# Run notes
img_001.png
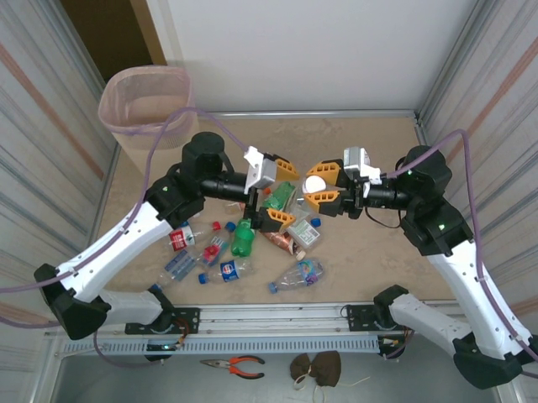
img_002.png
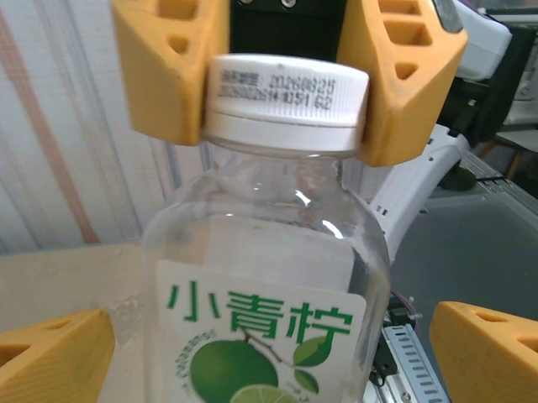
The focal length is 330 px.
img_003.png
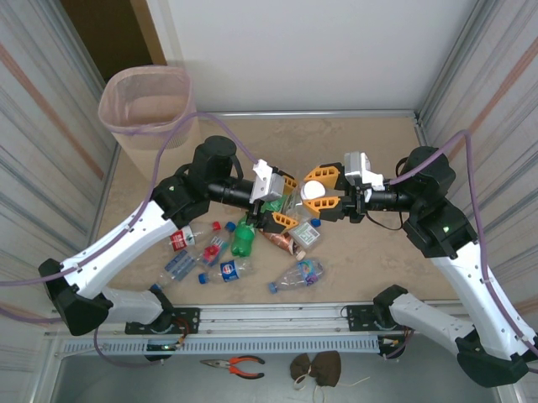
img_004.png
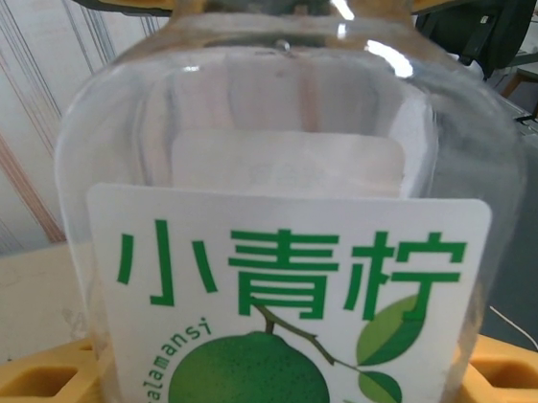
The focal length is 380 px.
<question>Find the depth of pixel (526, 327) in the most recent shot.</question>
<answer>Approximately 46.1 cm.</answer>
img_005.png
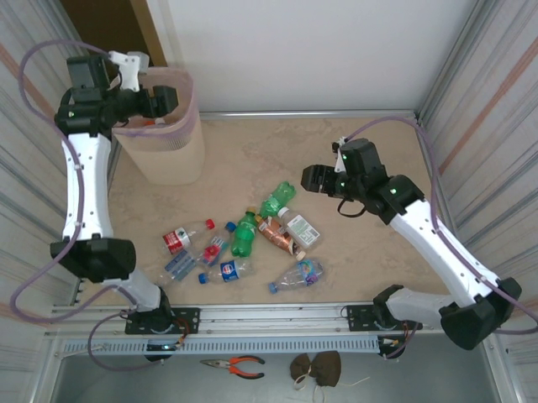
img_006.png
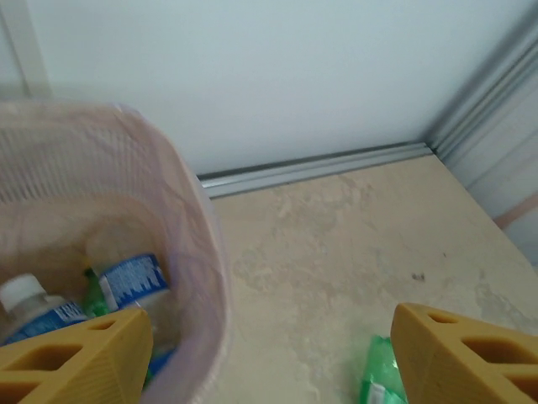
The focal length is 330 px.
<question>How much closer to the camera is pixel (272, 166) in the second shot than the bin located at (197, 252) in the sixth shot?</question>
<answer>15.3 cm.</answer>
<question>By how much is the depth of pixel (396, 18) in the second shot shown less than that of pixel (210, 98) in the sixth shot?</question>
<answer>46.6 cm.</answer>
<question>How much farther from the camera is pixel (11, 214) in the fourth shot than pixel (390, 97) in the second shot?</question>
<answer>62.1 cm.</answer>
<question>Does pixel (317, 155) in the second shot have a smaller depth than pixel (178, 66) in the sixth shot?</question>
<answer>Yes.</answer>
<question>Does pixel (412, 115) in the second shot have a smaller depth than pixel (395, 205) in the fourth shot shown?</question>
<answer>No.</answer>
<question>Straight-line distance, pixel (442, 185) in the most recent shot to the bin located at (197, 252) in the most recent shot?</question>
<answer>Approximately 77.4 cm.</answer>
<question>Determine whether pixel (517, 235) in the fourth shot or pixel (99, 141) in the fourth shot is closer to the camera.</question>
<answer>Pixel (99, 141) in the fourth shot.</answer>
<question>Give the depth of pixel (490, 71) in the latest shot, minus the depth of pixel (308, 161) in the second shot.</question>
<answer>71.6 cm.</answer>
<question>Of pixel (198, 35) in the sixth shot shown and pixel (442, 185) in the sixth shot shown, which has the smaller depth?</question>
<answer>Pixel (198, 35) in the sixth shot shown.</answer>
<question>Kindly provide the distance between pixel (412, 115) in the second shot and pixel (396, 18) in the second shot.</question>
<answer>Approximately 2.9 cm.</answer>
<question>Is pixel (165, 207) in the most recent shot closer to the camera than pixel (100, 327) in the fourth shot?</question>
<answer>No.</answer>
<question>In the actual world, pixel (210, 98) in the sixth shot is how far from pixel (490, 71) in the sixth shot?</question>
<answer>Approximately 69.7 cm.</answer>
